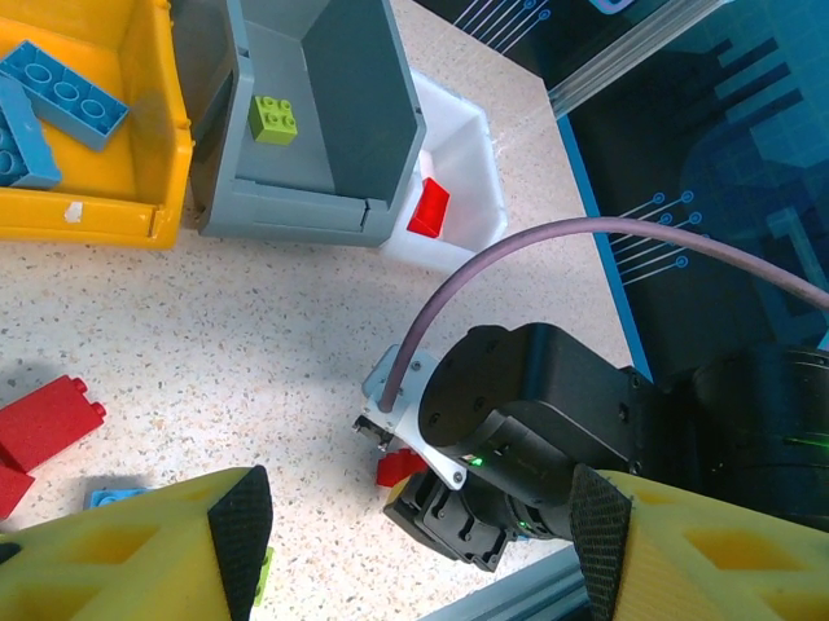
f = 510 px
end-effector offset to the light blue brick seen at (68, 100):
21.9 cm to the left, then 4.8 cm up, then 26.0 cm forward
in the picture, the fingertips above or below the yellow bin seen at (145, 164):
below
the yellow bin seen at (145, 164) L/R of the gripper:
left
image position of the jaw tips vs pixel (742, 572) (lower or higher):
higher
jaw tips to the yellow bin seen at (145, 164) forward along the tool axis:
26.1 cm
